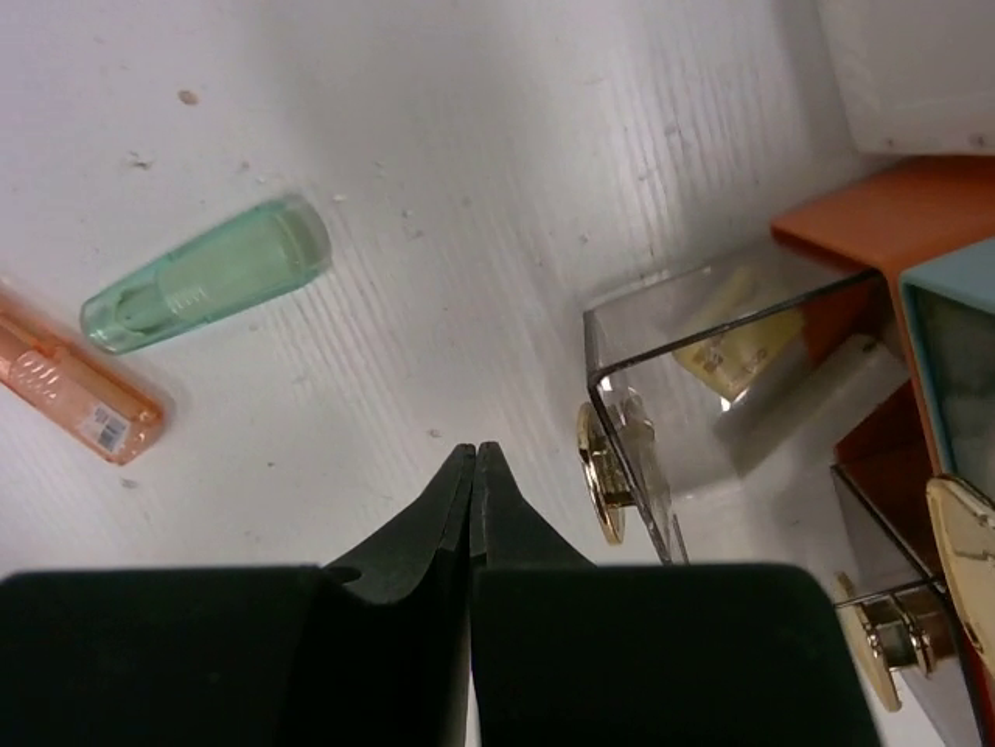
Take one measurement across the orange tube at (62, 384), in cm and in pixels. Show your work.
Physical size ≈ 2.6 cm
Edge pixels: (41, 413), (87, 351)
Size in the image = sqrt((87 - 41)^2 + (413 - 351)^2) = 77 px
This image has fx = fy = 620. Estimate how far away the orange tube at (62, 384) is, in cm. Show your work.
Depth = focal length * physical size / size in the image = 620 * 2.6 / 77 = 20.9 cm
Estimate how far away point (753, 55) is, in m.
0.165
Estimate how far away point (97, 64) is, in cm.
18.2
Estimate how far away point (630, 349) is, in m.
0.137
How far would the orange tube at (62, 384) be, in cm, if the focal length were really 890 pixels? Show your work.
Depth = focal length * physical size / size in the image = 890 * 2.6 / 77 = 30.1 cm
